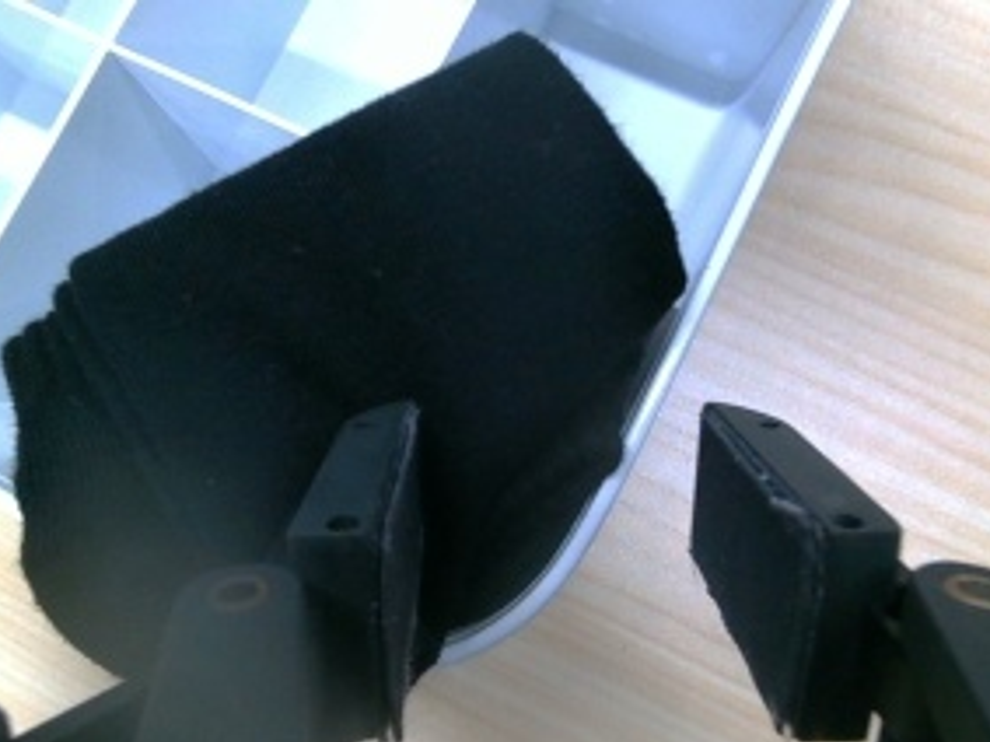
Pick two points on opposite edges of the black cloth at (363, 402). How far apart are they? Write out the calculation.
Actual size ≈ 11.0 cm
Opposite edges: (29, 575), (673, 243)
Size in pixels = sqrt((673 - 29)^2 + (575 - 243)^2) = 725 px
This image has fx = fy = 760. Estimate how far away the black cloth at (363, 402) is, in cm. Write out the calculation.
Depth = focal length * actual size / size in pixels = 760 * 11.0 / 725 = 11.5 cm
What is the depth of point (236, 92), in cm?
19.4
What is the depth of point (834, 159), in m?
0.20
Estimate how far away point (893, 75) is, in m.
0.20
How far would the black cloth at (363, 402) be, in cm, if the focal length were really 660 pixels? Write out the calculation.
Depth = focal length * actual size / size in pixels = 660 * 11.0 / 725 = 10.0 cm
